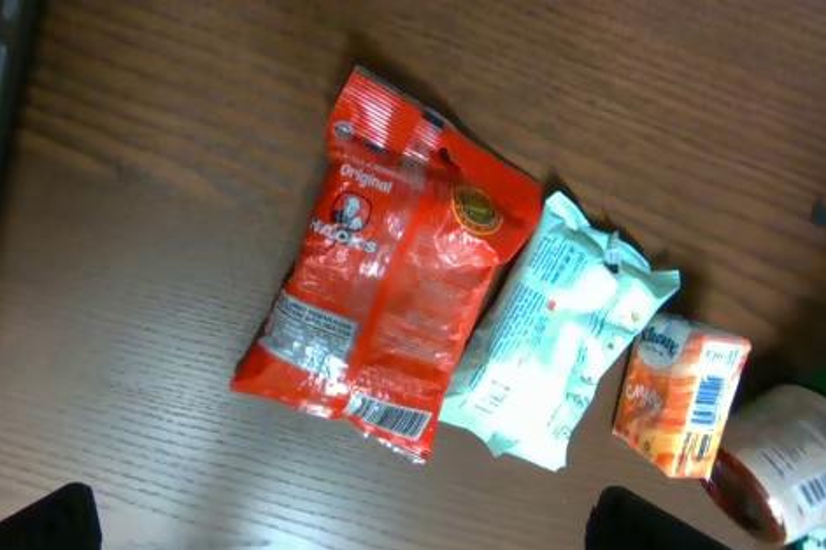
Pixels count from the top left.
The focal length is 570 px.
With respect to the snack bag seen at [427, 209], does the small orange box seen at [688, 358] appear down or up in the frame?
down
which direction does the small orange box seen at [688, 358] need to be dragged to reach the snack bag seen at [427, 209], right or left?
left
